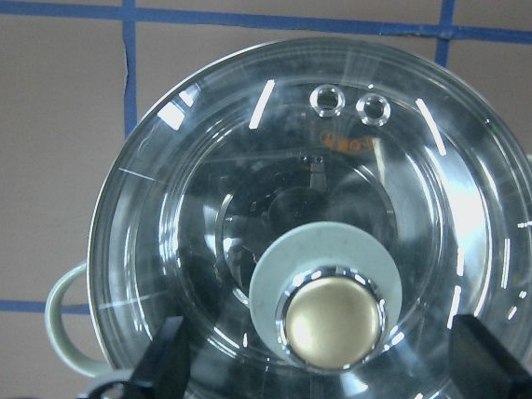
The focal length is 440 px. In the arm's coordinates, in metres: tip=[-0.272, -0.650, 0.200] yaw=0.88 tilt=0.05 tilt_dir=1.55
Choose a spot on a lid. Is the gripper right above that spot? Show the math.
Lid: pixel (414, 195)
Going straight down, the gripper lands at: (316, 320)
Offset right in the picture: about 0.075 m
Offset up in the picture: about 0.032 m
Picture right, in the arm's axes = (cos(yaw), sin(yaw)) = (cos(0.88), sin(0.88)) = (0.637, 0.771)
Picture up, in the arm's axes = (-sin(yaw), cos(yaw)) = (-0.771, 0.637)
Move = offset right * picture right + offset up * picture up = 0.075 * (0.637, 0.771) + 0.032 * (-0.771, 0.637) = (0.023, 0.078) m
New position = tip + move = (-0.272, -0.650) + (0.023, 0.078) = (-0.249, -0.572) m
Distance to move = sqrt(0.023^2 + 0.078^2) = 0.081 m
Lined up (within 0.02 m)? 0.081 >= 0.02, so no
